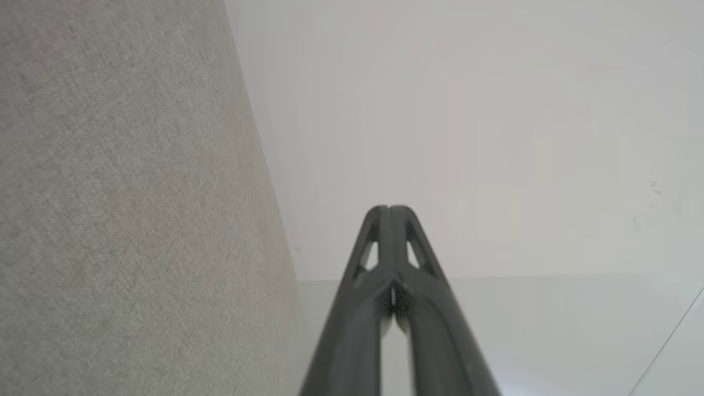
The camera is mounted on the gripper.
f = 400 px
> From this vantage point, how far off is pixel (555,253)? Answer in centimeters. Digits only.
71.5
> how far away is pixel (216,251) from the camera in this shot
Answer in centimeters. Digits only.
31.2
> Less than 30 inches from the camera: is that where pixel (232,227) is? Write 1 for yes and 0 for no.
1
